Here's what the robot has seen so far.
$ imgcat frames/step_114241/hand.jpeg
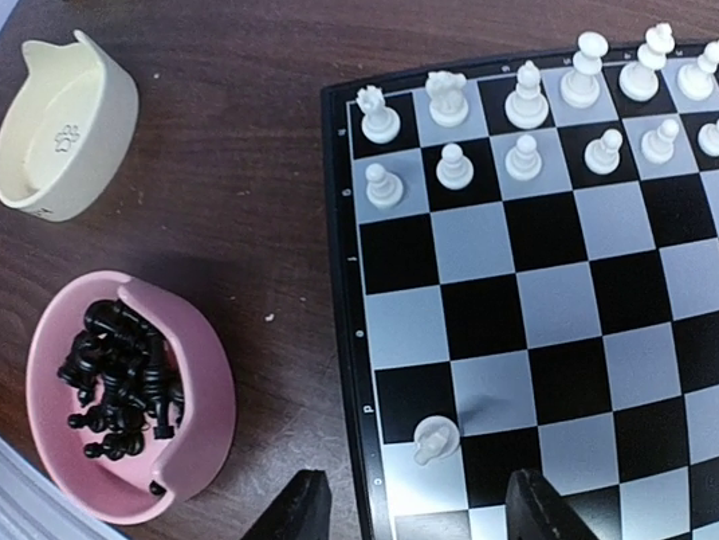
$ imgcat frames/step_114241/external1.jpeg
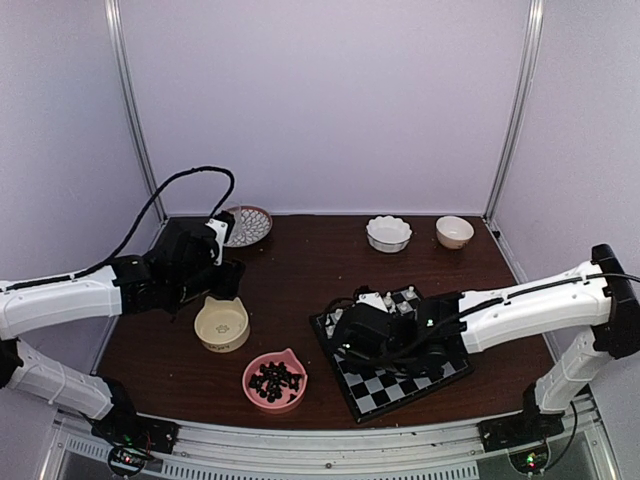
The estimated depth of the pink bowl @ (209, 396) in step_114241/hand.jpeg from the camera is 18.1 centimeters.
